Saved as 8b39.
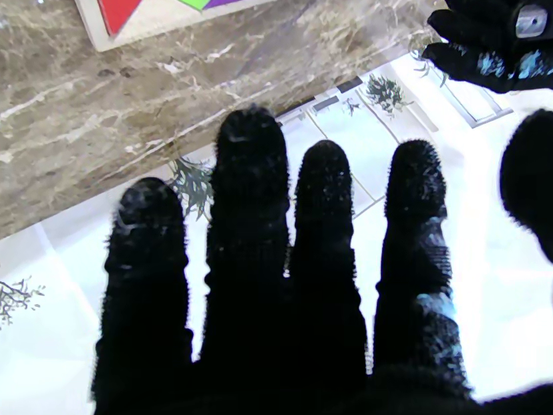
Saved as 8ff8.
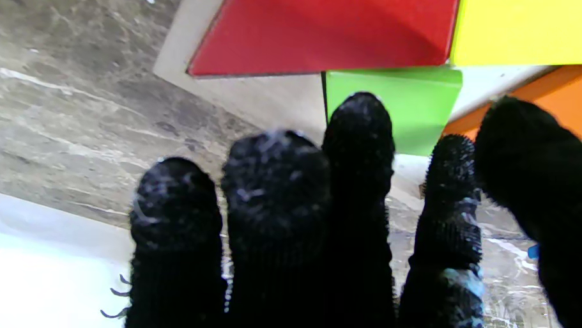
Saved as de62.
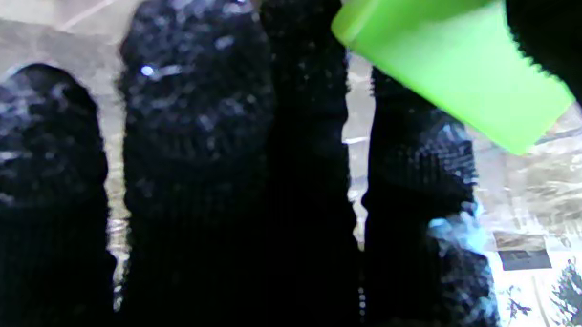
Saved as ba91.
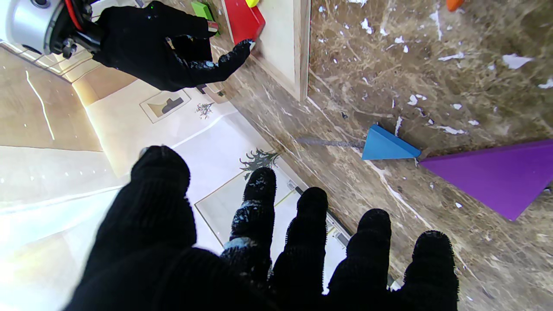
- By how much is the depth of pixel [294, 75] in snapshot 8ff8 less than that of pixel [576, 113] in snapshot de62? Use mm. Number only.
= 69
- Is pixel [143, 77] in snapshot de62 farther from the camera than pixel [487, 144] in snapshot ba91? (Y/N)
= N
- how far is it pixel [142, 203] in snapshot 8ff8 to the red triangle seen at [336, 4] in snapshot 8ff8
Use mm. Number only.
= 77
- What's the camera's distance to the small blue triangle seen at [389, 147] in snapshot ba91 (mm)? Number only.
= 205
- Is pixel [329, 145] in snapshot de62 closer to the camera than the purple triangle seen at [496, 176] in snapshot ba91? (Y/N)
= Y
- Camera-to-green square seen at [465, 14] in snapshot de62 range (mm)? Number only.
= 91
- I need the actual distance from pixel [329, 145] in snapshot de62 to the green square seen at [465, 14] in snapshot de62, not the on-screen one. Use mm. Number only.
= 38
